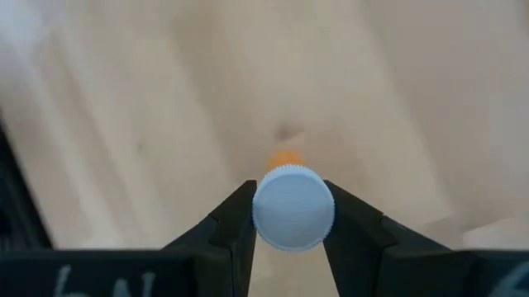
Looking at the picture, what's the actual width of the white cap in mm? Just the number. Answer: 24
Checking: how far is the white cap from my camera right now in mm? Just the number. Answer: 80
